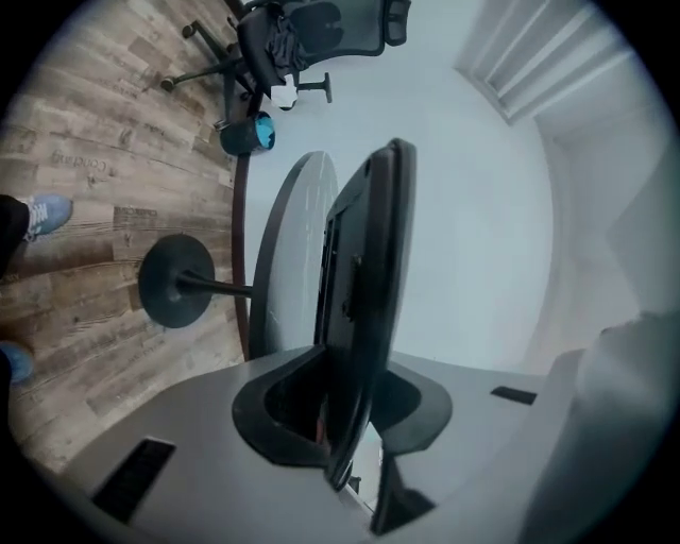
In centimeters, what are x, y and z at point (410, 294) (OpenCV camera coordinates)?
(42.9, 14.6, 88.7)

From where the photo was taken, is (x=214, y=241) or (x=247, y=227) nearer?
(x=214, y=241)

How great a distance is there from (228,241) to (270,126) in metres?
0.783

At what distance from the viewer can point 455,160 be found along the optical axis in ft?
2.396

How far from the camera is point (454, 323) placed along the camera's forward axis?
89.0cm

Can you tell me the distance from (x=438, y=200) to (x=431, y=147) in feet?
1.107

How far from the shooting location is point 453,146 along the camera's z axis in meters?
0.712

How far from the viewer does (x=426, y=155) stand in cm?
74.8

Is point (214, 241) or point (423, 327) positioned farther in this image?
point (423, 327)

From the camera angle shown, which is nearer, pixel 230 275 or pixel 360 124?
pixel 360 124

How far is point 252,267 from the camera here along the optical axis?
930mm

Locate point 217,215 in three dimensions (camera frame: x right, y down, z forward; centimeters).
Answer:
(-71.2, -32.6, 79.2)

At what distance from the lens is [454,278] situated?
850mm

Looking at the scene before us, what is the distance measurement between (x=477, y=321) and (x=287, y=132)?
5.801 feet

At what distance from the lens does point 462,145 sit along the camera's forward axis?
70.1 centimetres

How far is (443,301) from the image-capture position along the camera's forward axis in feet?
2.874

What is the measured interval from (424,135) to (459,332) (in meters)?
1.281
